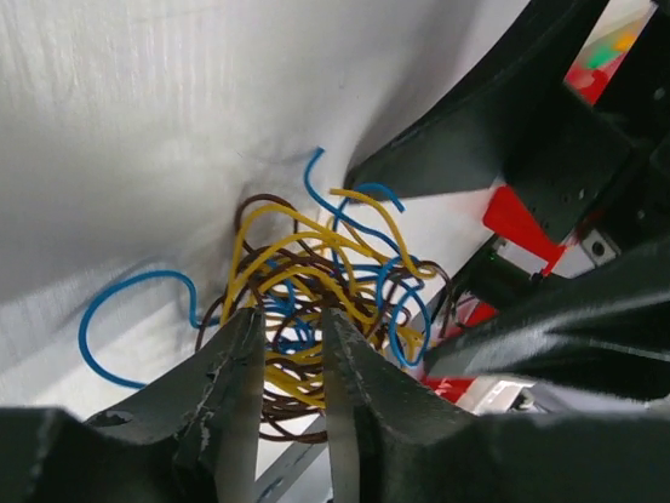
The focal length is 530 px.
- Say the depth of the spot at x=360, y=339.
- roughly 11.3 centimetres
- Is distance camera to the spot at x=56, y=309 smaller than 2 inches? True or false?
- false
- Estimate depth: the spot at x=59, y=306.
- roughly 11.9 centimetres
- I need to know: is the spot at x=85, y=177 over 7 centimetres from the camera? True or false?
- true
